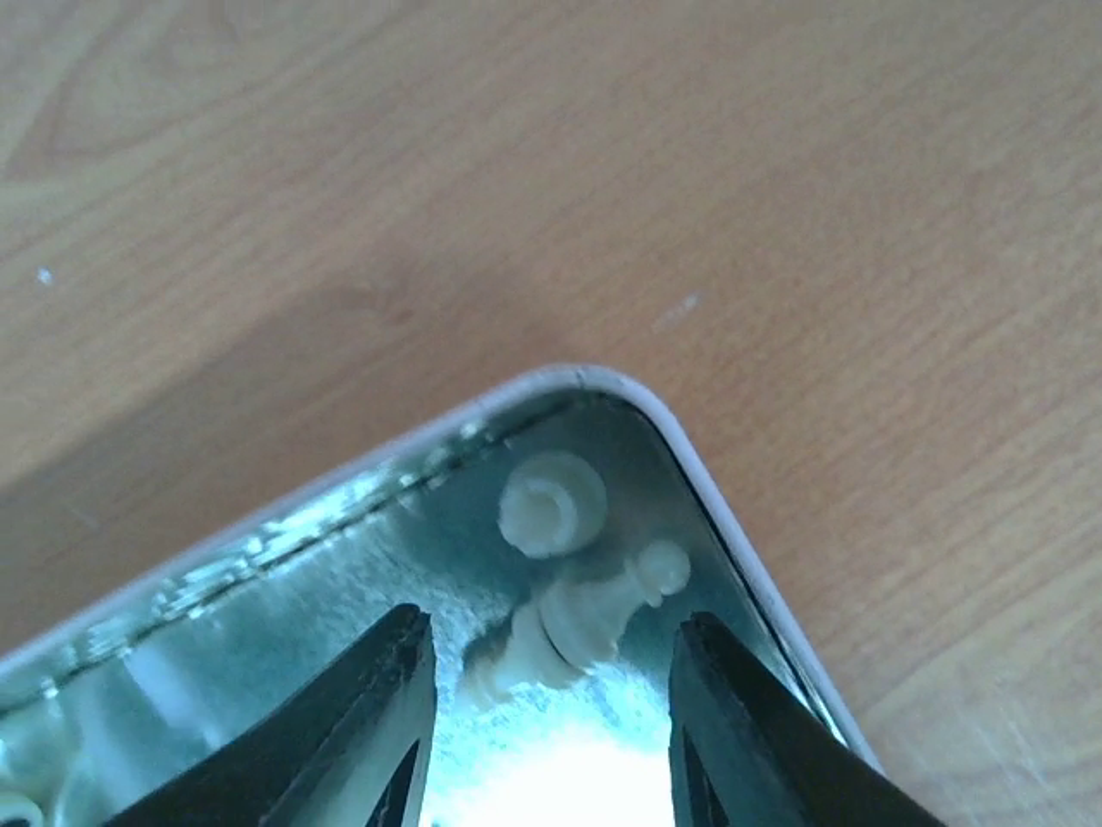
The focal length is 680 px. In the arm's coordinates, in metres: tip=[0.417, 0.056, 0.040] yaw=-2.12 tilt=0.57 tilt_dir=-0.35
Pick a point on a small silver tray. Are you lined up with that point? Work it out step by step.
Small silver tray: pixel (121, 698)
Where the gripper would land: (578, 603)
Error right in the picture ≈ -0.090 m
Error up in the picture ≈ -0.021 m
Picture right, in the arm's axes = (cos(yaw), sin(yaw)) = (cos(-2.12), sin(-2.12)) = (-0.522, -0.853)
Picture up, in the arm's axes = (-sin(yaw), cos(yaw)) = (0.853, -0.522)
Move = error right × picture right + error up × picture up = -0.090 × (-0.522, -0.853) + (-0.021) × (0.853, -0.522) = (0.029, 0.088) m
Goal = tip + move = (0.417, 0.056) + (0.029, 0.088) = (0.446, 0.144) m
Length of the move = √(0.029² + 0.088²) = 0.093 m
Lined up (within 0.02 m)? 0.093 ≥ 0.02, so no
